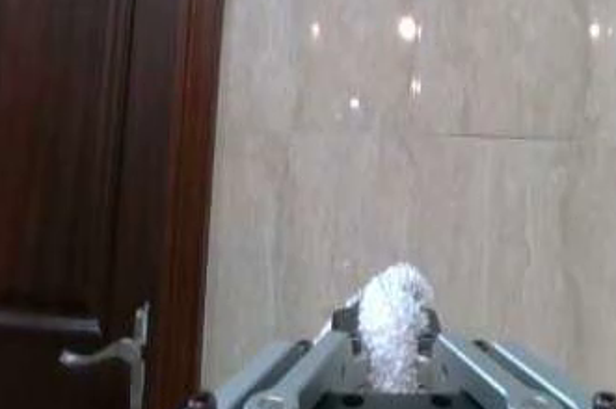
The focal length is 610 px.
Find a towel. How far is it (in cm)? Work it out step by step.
Pixel: (395, 331)
Opposite edges: (357, 324), (422, 329)
Size in pixels = sqrt((422 - 357)^2 + (329 - 324)^2) = 65 px
Real size ≈ 2.1 cm
Depth = focal length * real size / size in pixels = 610 * 2.1 / 65 = 19.7 cm
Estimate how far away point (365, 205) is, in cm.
71.8
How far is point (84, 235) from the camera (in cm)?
87.0
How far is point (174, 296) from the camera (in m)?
0.720
